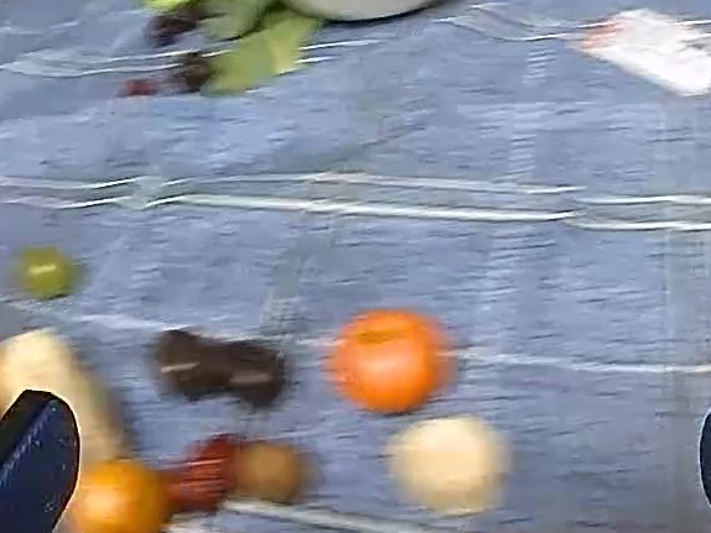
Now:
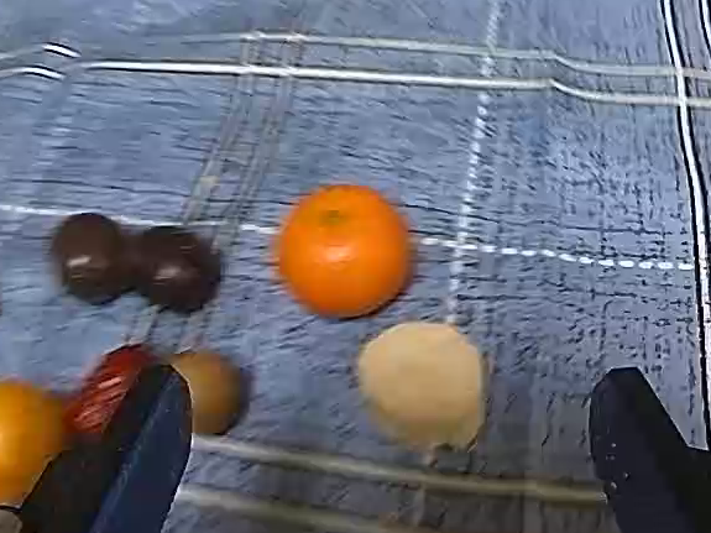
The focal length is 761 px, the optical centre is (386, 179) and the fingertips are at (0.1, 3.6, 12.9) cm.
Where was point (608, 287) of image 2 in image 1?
[602, 388]
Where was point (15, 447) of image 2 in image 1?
[129, 511]
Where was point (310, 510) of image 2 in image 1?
out of view
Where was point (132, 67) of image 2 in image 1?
[211, 202]
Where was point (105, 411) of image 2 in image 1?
[202, 485]
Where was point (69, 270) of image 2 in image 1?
[163, 374]
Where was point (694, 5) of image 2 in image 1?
[693, 136]
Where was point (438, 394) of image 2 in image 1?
[459, 474]
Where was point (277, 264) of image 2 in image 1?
[334, 371]
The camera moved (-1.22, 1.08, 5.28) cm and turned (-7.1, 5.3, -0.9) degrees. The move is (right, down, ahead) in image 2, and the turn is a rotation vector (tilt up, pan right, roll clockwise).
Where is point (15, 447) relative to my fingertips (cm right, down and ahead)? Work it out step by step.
In image 1: (129, 511)
Lens distortion: too large to triangulate
Estimated depth ≈ 15.8 cm
Right of the camera ≈ -8.8 cm
Down from the camera ≈ 6.4 cm
Offset = (right, down, depth) - fingertips = (-8.8, 6.4, 15.8) - (0.1, 3.6, 12.9) = (-8.9, 2.8, 2.9) cm
Would closing now pinch that exact spot? no
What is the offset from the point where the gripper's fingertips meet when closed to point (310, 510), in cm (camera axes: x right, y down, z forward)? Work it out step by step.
In image 1: out of view, so can't triangulate
Estimated depth ≈ 16.6 cm
Right of the camera ≈ -1.8 cm
Down from the camera ≈ 7.8 cm
Offset = (right, down, depth) - fingertips = (-1.8, 7.8, 16.6) - (0.1, 3.6, 12.9) = (-1.9, 4.2, 3.7) cm
Would closing now pinch that exact spot? no
